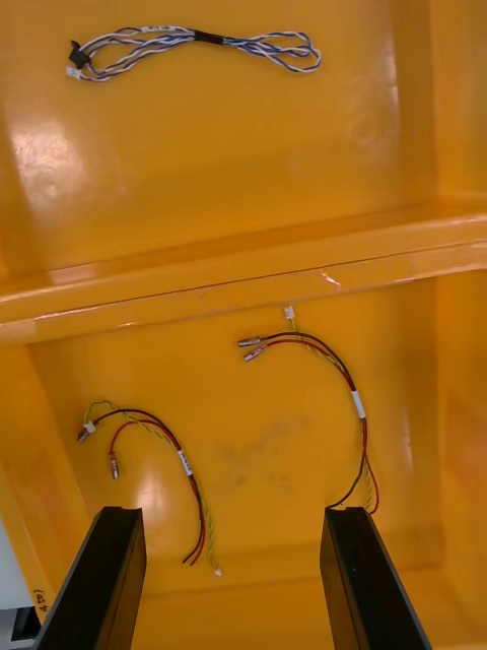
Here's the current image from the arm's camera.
Point x=300, y=27 and point x=298, y=613: how much farther off is the second one?
9.5 cm

hey which is further back, point x=90, y=203 or point x=97, y=448
Point x=97, y=448

how far away is point x=133, y=113 from point x=90, y=203
6.4 cm

From this vantage point, how far off is point x=133, y=113?
25.2 cm

